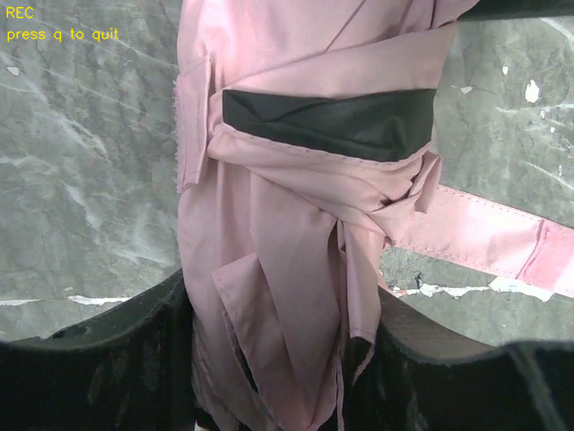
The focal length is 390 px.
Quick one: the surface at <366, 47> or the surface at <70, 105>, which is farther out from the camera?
the surface at <70, 105>
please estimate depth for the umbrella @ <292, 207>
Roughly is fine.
8 cm
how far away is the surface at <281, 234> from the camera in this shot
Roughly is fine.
8 cm
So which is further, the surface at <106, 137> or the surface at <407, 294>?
the surface at <407, 294>
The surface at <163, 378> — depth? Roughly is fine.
9 cm
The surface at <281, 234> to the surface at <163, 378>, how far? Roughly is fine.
5 cm
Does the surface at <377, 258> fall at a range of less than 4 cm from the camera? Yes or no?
no
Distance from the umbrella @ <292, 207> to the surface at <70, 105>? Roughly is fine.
10 cm
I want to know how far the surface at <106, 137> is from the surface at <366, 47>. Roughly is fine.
10 cm
